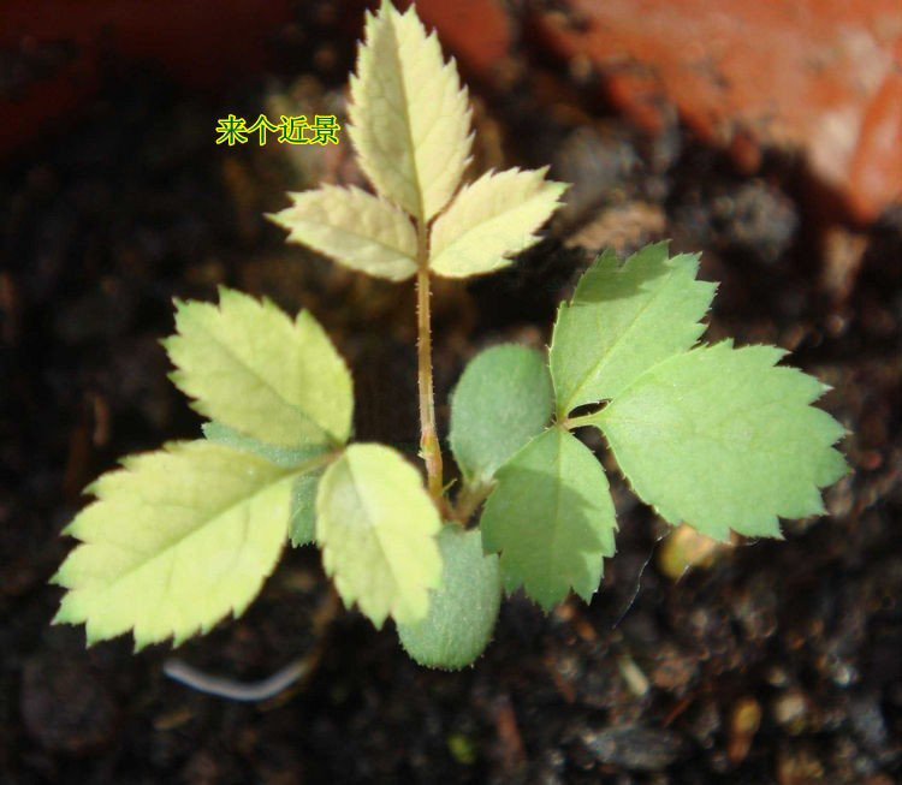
Question: How far does the hairy stem near (426,368) lie from the point of view of this shot?
A: 6.4 centimeters
B: 3.5 centimeters
C: 1.9 centimeters
Answer: A

Question: How much distance separates the camera from the green leaf near (724,440)?
A: 6.3 centimeters
B: 10.1 centimeters
Answer: A

Question: How far away does the spot at (443,202) sit from the point where this was shot?
A: 10.5 centimeters
B: 6.3 centimeters
Answer: B

Question: Taking 8 centimeters as the threshold, is the spot at (303,379) beyond it from the camera?
A: Yes
B: No
Answer: B

Question: Tell me how far into the scene the spot at (247,322) sits, measured from the camera.
A: 5.9 centimeters
B: 11.9 centimeters
C: 24.2 centimeters
Answer: A

Question: Report the depth value at the spot at (417,143).
A: 3.0 centimeters
B: 6.3 centimeters
Answer: B

